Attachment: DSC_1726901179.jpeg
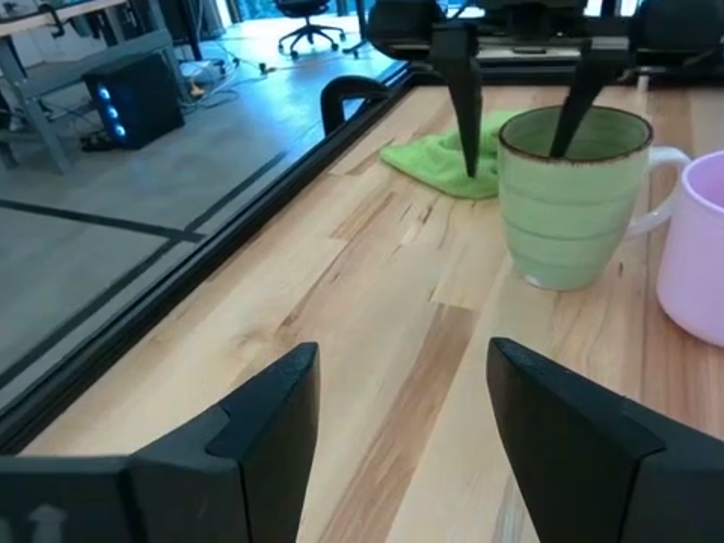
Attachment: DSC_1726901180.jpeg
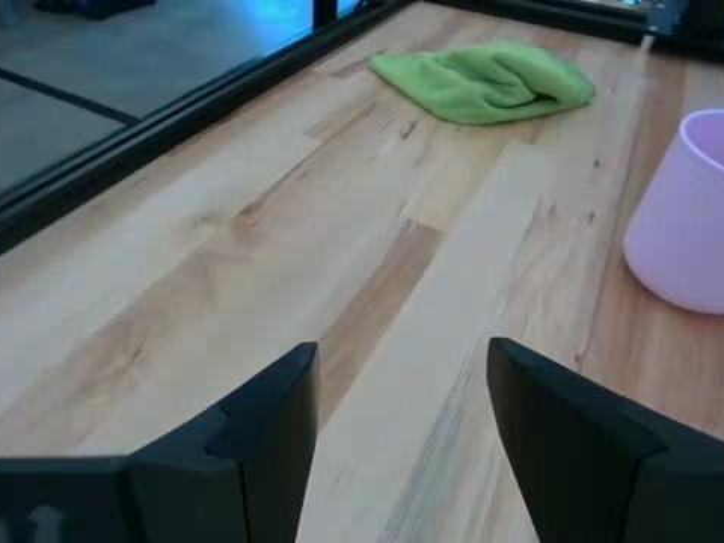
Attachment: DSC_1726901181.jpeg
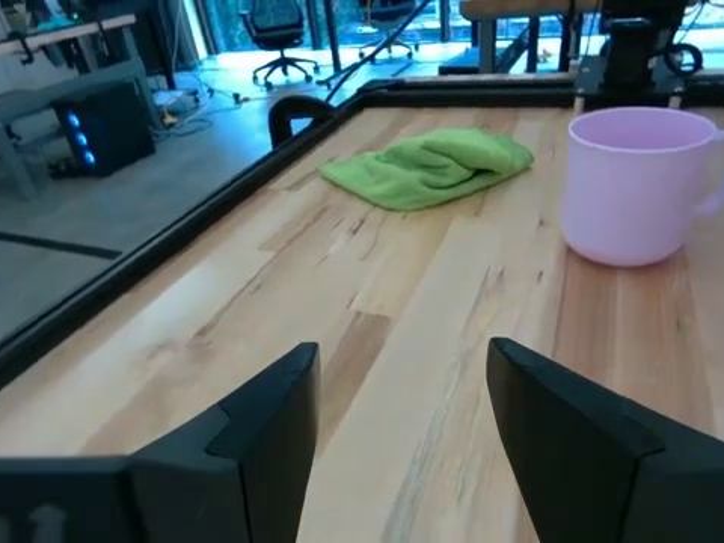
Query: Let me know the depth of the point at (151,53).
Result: 433.8 cm
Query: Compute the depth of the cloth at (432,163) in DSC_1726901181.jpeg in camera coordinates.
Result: 44.7 cm
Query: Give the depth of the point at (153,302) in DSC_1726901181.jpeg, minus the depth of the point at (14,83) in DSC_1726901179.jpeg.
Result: -240.6 cm
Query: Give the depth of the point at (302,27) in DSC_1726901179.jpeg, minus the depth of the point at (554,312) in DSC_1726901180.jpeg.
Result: 442.2 cm
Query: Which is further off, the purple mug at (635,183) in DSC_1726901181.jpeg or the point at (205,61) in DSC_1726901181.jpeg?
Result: the point at (205,61) in DSC_1726901181.jpeg
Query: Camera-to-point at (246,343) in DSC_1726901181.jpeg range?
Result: 32.6 cm
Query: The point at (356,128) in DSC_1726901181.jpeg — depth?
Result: 68.4 cm
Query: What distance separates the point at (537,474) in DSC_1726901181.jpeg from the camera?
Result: 8.3 cm
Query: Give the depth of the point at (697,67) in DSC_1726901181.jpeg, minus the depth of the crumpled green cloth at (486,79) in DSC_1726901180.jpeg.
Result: 17.0 cm
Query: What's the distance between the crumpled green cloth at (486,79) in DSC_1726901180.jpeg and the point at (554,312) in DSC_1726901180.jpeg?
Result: 24.2 cm
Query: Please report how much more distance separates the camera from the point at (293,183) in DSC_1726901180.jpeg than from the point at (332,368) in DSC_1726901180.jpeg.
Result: 11.4 cm
